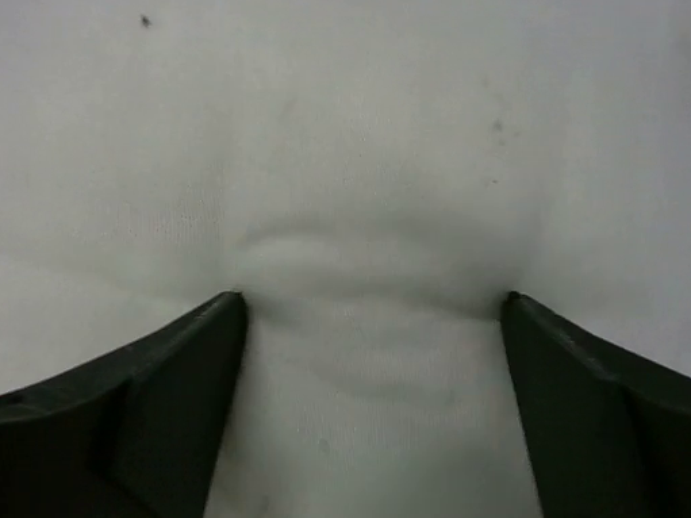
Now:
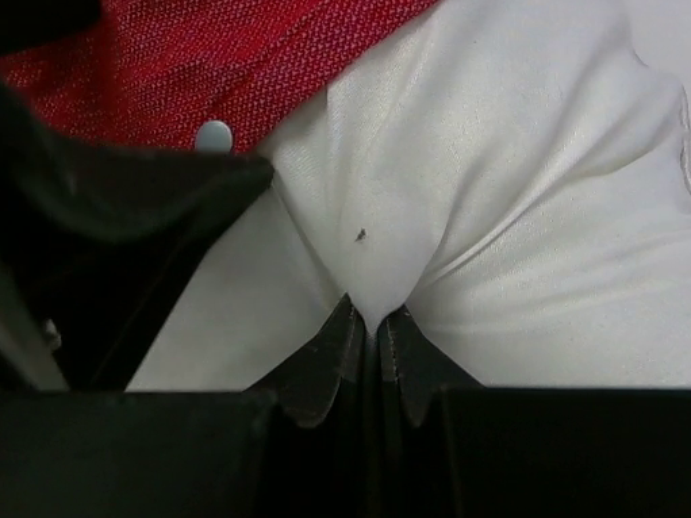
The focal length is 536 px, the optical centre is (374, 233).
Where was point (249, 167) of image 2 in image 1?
moved
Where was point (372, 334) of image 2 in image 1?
moved
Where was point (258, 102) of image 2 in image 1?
moved
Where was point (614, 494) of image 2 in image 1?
on the gripper
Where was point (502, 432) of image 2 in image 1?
on the gripper
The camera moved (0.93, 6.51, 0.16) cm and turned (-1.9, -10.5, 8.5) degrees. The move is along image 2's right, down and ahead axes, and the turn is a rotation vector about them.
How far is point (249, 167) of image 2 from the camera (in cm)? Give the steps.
Match in image 1: it moved, so can't triangulate
Estimated depth ≈ 13.7 cm
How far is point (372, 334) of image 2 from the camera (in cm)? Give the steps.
Match in image 1: it moved, so can't triangulate
Estimated depth ≈ 12.4 cm
